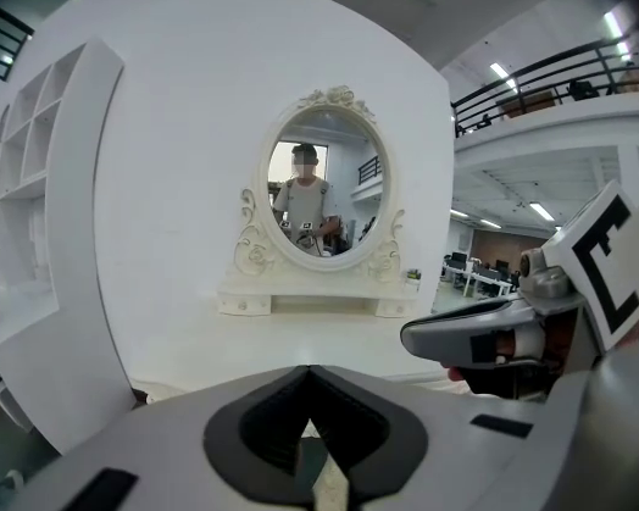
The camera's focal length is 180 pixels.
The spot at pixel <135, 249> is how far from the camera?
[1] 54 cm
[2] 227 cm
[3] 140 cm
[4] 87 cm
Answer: 1
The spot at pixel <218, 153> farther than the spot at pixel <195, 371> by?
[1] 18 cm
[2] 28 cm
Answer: 2
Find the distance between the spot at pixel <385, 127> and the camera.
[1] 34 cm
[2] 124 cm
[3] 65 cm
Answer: 3
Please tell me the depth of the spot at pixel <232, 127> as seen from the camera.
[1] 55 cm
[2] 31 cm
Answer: 1
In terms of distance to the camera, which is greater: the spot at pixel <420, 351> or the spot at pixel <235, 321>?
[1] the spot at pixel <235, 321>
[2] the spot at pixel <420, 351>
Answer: 1
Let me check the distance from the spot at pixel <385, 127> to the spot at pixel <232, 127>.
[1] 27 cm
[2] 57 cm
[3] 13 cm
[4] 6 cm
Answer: 2
